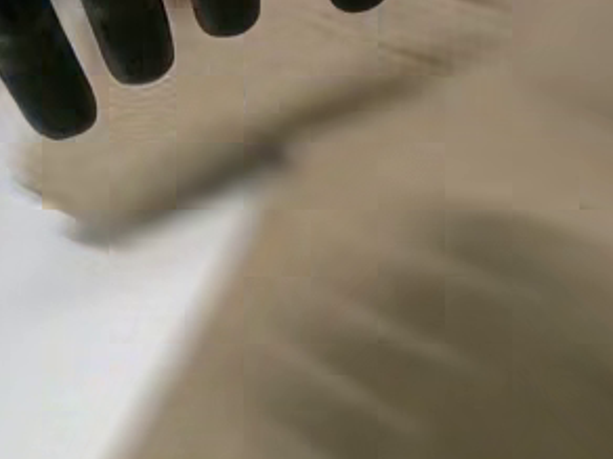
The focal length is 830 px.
[request] Say which is more distant from the camera: the spot at 1,317 or the spot at 19,384.
[reply] The spot at 1,317 is farther.
[request] Compute the norm of the vector from the spot at 1,317 to the spot at 7,286.
[reply] roughly 3 cm
[request] Depth of the spot at 7,286 from the viewer?
[reply] I'd estimate 48 cm.
